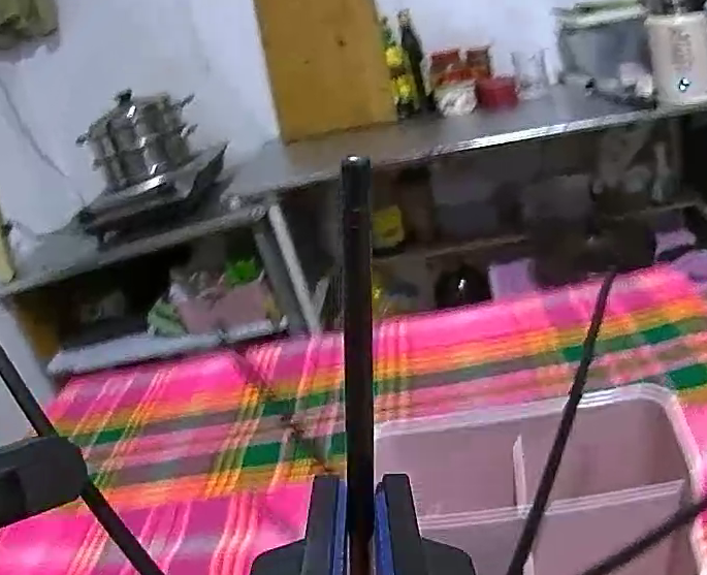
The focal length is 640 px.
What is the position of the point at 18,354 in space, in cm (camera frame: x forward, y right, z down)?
(145.0, -85.3, 15.7)

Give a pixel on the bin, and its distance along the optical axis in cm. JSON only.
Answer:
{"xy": [605, 458], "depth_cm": 28.3}

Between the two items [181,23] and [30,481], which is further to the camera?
[181,23]

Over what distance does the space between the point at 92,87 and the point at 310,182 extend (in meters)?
0.864

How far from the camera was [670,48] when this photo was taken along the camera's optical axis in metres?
1.087

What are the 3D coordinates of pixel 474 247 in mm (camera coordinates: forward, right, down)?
(1590, 305, -104)

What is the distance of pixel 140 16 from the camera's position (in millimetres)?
1579

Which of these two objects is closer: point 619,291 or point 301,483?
point 301,483

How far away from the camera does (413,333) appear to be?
25.81 inches

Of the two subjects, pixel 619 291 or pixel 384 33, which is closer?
pixel 619 291

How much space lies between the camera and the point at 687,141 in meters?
1.489

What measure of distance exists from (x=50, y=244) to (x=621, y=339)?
4.801 ft

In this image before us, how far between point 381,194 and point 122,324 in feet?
2.420

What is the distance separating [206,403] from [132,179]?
960 millimetres

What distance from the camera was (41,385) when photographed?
4.990 feet

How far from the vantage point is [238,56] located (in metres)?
1.614

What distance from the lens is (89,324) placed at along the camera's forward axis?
1.569m

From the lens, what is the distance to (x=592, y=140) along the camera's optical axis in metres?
1.493
